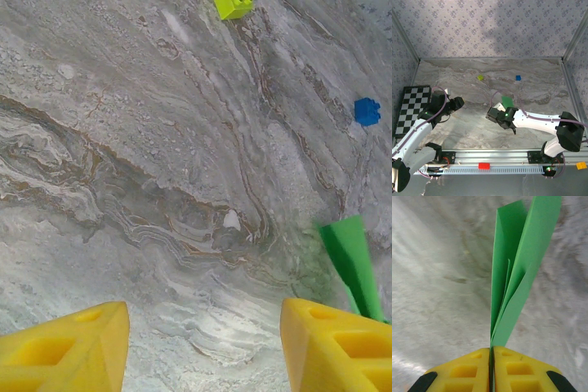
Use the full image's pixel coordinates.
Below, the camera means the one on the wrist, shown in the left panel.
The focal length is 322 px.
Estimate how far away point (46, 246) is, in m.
0.197
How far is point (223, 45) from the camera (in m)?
0.316
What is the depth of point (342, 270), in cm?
38.5
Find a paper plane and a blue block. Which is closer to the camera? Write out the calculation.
Paper plane: at (352, 256), depth: about 38.1 cm
Blue block: at (366, 111), depth: about 46.0 cm
Depths: 38.1 < 46.0
Closer: paper plane
